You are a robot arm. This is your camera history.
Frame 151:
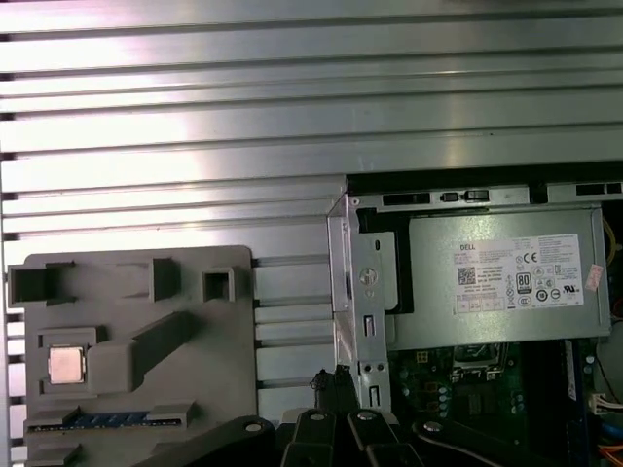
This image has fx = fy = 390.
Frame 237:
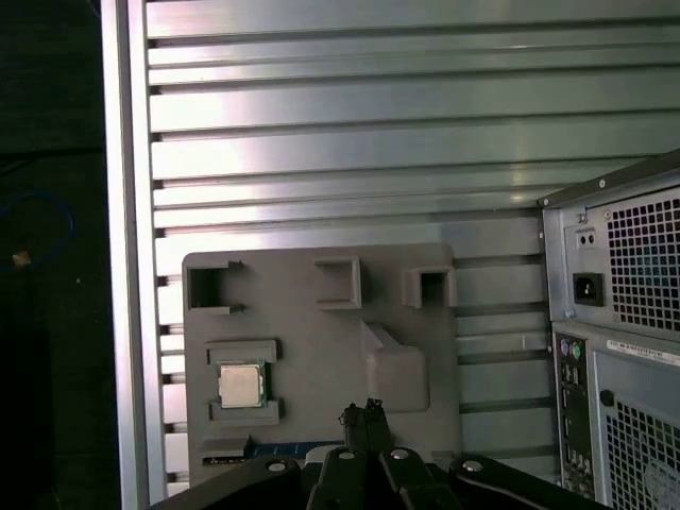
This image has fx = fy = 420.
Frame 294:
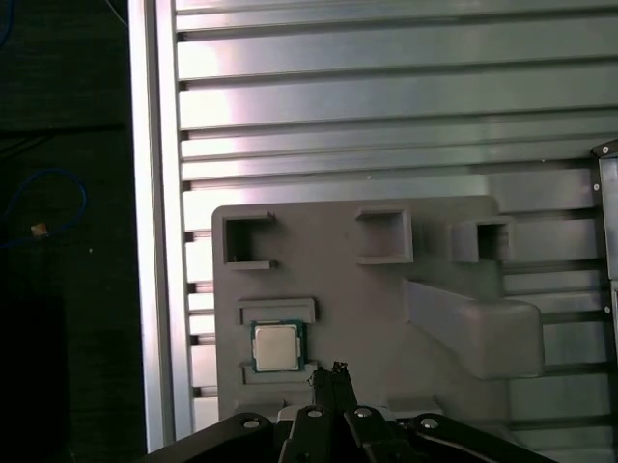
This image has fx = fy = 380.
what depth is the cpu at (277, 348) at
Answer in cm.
27.2

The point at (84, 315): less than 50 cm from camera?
No

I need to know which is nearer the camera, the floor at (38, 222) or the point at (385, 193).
point at (385, 193)

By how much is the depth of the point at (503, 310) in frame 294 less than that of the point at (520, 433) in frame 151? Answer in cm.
21.6

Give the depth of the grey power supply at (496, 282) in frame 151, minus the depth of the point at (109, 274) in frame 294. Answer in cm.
-93.7

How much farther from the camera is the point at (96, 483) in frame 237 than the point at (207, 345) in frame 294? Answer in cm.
89.2

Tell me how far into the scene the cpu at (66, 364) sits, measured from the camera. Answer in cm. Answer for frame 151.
35.2

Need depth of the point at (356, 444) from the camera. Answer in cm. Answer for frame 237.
12.7

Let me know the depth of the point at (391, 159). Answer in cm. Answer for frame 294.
29.8

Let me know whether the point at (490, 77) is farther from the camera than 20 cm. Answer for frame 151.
Yes

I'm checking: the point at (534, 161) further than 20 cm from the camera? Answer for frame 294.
Yes

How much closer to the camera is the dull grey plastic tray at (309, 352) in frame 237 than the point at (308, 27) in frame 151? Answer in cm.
5.1

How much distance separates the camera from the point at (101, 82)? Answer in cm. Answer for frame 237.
121.5

